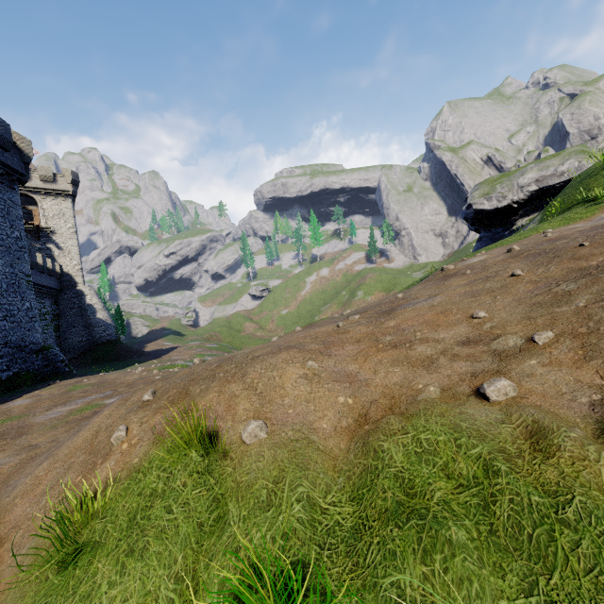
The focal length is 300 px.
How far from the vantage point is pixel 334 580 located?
236cm

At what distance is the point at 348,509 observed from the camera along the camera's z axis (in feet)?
9.32

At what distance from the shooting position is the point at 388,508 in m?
2.61

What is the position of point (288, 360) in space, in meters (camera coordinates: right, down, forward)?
(-0.21, 0.91, 4.72)

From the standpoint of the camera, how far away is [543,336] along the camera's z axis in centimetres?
375

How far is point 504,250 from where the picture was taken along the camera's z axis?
941 cm

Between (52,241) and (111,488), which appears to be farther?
(52,241)

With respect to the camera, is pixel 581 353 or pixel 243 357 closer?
pixel 581 353

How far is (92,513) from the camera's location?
3.47 m

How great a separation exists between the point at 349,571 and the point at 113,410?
15.0 ft

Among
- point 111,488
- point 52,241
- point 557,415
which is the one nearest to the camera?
point 557,415

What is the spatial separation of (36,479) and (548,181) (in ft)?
106

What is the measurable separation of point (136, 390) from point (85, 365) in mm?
36298

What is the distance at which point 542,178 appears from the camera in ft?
78.2

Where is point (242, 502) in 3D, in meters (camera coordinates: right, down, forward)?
(-0.59, 1.96, 2.95)

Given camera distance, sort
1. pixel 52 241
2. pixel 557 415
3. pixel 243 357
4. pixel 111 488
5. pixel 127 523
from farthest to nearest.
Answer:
pixel 52 241
pixel 243 357
pixel 111 488
pixel 127 523
pixel 557 415

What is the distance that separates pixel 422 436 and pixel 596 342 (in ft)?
7.53

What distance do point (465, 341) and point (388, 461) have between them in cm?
244

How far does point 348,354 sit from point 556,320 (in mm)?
2849

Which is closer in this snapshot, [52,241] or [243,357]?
[243,357]

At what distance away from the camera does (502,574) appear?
6.46ft

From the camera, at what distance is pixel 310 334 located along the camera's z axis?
664cm

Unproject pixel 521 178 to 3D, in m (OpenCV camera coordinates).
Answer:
(18.35, -10.30, 25.25)
